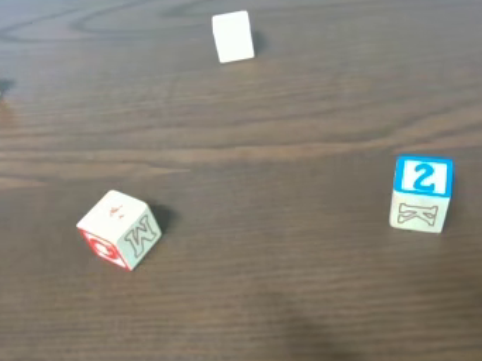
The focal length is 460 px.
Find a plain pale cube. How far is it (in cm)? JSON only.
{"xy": [231, 30], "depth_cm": 38.6}
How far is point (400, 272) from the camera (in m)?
0.246
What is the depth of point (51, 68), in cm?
43.3
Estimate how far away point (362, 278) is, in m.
0.247
